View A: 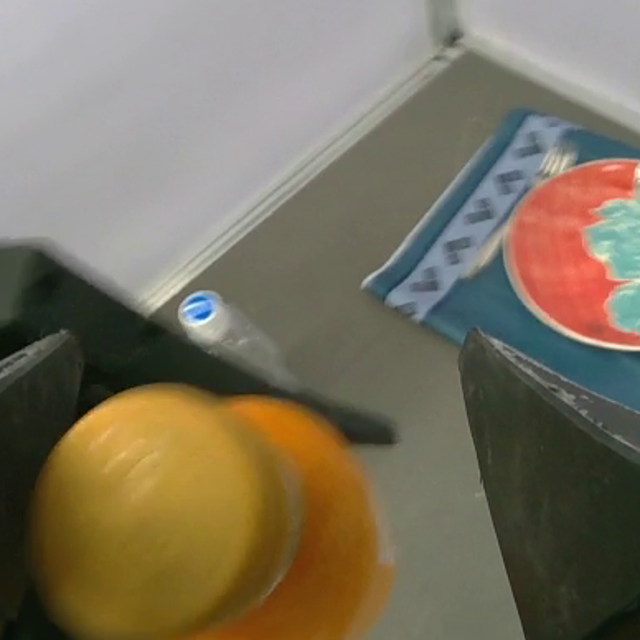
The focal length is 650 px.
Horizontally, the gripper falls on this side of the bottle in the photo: right
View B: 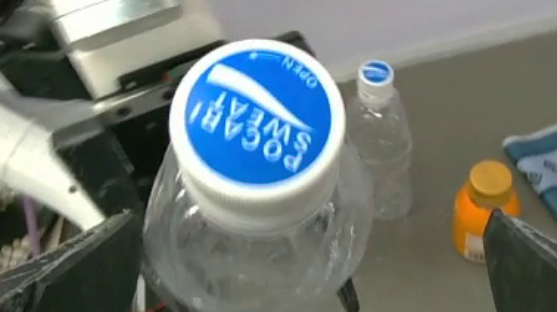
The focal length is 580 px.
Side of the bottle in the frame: right.
